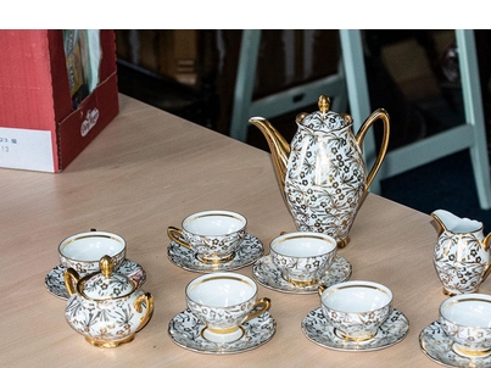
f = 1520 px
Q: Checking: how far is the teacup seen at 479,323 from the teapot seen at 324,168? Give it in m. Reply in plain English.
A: Straight-line distance, the teacup seen at 479,323 to the teapot seen at 324,168: 0.32 m.
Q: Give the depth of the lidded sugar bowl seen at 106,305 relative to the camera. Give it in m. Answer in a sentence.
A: The distance from the camera to the lidded sugar bowl seen at 106,305 comes out to 1.74 m.
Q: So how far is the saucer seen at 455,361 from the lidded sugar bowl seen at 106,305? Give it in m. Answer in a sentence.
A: Going straight from the saucer seen at 455,361 to the lidded sugar bowl seen at 106,305 covers 0.40 m.
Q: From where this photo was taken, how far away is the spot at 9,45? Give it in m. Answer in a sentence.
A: The spot at 9,45 appears at a camera distance of 2.22 m.
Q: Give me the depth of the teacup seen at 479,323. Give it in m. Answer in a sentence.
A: In camera coordinates, the teacup seen at 479,323 has a depth of 1.75 m.
